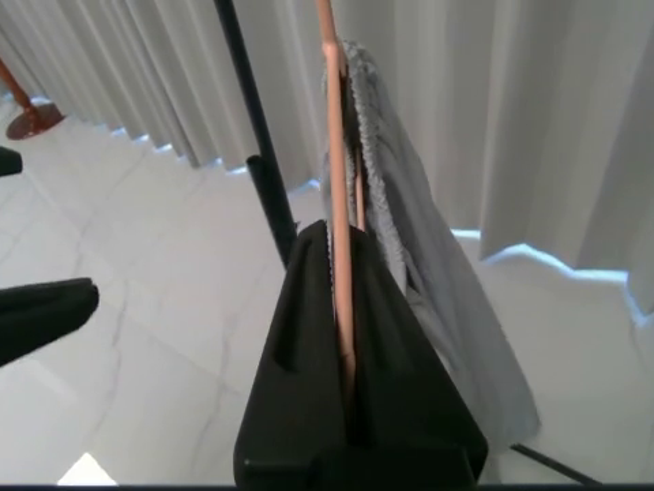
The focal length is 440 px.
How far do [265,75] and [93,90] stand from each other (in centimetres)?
125.6

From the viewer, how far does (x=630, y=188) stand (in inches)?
42.64

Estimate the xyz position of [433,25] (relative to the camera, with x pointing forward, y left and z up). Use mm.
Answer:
(1086, -258, 536)

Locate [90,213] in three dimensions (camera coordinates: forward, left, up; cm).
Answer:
(189.2, 106.2, 14.4)

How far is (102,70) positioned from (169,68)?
508 mm

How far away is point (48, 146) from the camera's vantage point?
2.40 metres

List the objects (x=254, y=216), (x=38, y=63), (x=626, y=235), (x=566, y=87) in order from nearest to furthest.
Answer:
(x=566, y=87) → (x=626, y=235) → (x=254, y=216) → (x=38, y=63)

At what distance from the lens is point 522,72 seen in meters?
1.02

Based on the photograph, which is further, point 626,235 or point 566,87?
point 626,235

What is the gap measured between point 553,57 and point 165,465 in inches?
52.20

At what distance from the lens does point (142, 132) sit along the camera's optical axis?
2253 millimetres

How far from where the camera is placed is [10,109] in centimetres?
276.0

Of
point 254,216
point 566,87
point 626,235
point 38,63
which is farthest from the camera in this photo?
point 38,63

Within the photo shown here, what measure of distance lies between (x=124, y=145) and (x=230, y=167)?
2.497 ft

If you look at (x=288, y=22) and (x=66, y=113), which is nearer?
(x=288, y=22)

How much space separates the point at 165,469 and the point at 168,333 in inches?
17.26

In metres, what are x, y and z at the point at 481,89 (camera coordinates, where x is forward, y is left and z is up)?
(1.136, -0.387, 0.394)

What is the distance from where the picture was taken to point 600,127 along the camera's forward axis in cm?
102.8

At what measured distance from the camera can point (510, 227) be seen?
1331 millimetres

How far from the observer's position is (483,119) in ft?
3.91

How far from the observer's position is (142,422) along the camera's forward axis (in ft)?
3.85

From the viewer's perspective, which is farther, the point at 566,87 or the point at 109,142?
the point at 109,142

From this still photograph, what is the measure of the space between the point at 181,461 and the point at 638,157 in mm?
1300
